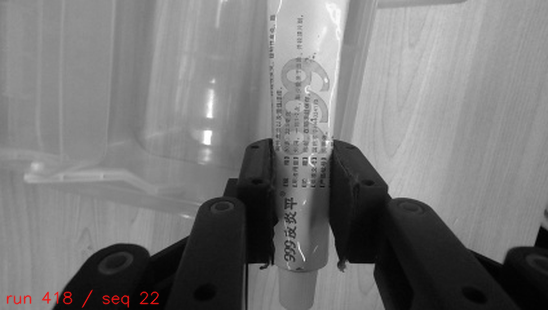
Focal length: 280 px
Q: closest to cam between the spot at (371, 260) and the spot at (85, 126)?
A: the spot at (371, 260)
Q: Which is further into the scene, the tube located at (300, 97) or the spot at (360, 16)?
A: the spot at (360, 16)
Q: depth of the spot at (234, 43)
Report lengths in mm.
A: 237 mm
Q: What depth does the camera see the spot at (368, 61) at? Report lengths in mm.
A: 225 mm
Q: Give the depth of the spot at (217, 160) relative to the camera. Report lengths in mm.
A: 256 mm
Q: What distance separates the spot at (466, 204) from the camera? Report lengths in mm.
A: 231 mm
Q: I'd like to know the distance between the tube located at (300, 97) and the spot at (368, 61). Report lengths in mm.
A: 167 mm
